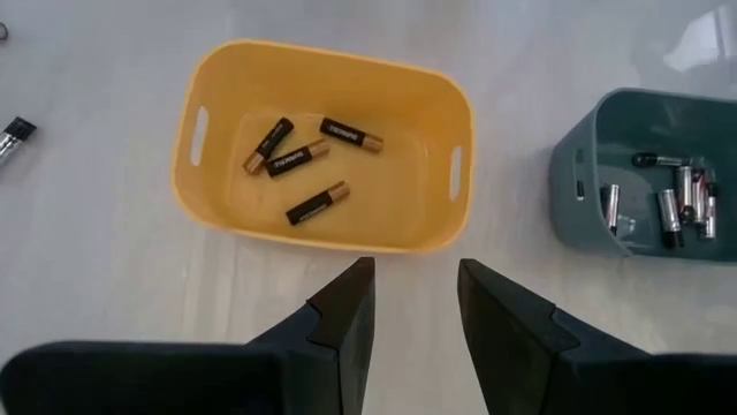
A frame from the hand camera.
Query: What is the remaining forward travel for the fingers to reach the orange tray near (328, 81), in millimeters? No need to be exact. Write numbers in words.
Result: One hundred forty-one millimetres.
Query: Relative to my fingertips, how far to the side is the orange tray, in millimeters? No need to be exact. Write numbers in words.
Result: Left by thirty-six millimetres.
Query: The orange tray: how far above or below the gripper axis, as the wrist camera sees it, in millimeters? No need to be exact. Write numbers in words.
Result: Up by fifty-two millimetres.
